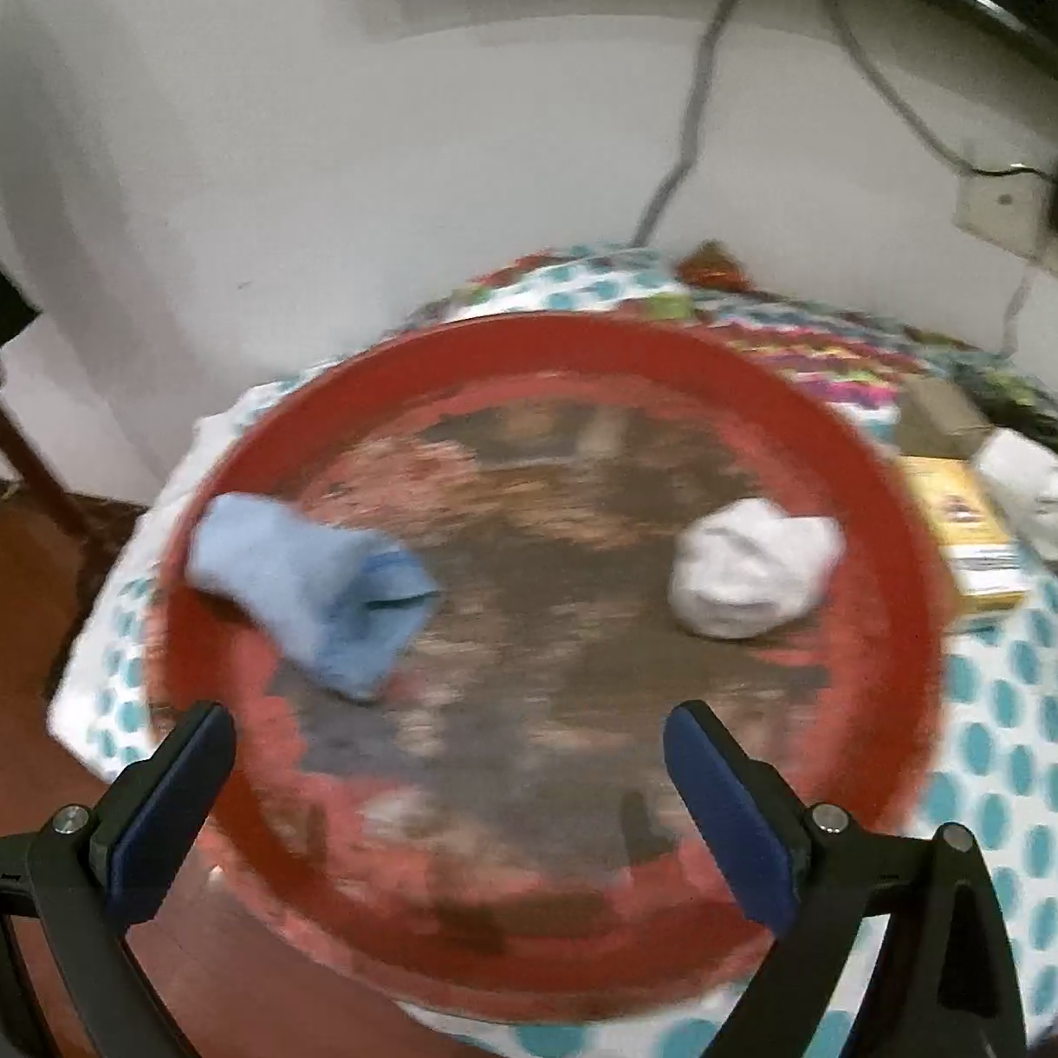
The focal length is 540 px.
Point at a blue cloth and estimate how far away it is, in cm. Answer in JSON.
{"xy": [343, 600], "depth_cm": 19.6}
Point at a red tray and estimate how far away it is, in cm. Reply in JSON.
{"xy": [483, 843], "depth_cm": 15.6}
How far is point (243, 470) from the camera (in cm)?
25.1
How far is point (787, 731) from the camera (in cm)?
15.7
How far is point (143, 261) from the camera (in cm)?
56.3
